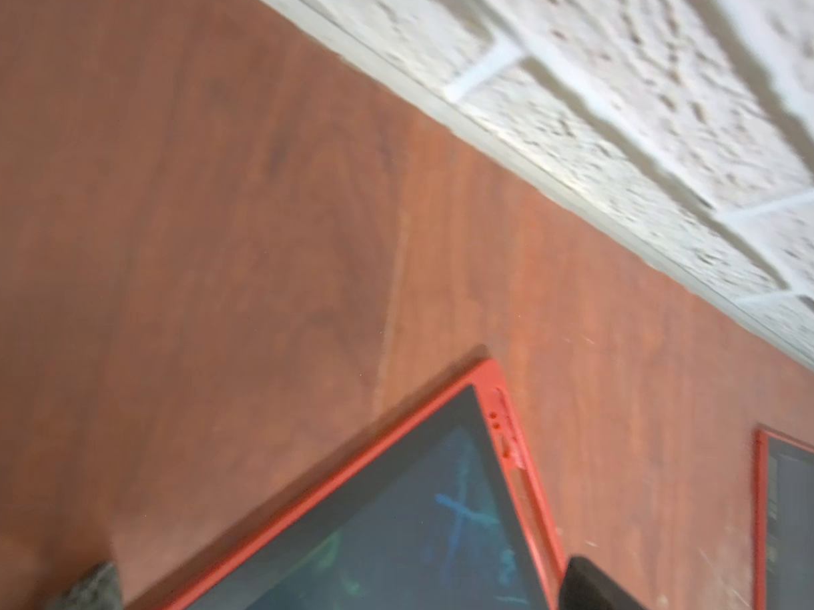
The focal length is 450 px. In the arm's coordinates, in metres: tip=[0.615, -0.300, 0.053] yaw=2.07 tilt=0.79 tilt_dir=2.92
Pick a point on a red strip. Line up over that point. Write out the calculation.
Red strip: pixel (536, 501)
Where the gripper would land: (292, 534)
Error right in the image ≈ 0.103 m
Error up in the image ≈ -0.008 m (as if seen from straight overhead; perspective puts the point's pixel above the landing spot)
Image right, in the arm's axes = (cos(yaw), sin(yaw)) = (cos(2.07), sin(2.07)) = (-0.479, 0.878)
Image up, in the arm's axes = (-sin(yaw), cos(yaw)) = (-0.878, -0.479)
Move = error right · image right + error up · image up = 0.103 · (-0.479, 0.878) + (-0.008) · (-0.878, -0.479) = (-0.042, 0.094) m
Target = tip + move = (0.615, -0.300) + (-0.042, 0.094) = (0.573, -0.206) m
Distance to move = √((-0.042)² + 0.094²) = 0.103 m
Lined up to begin with (within 0.02 m)? 0.103 ≥ 0.02, so no
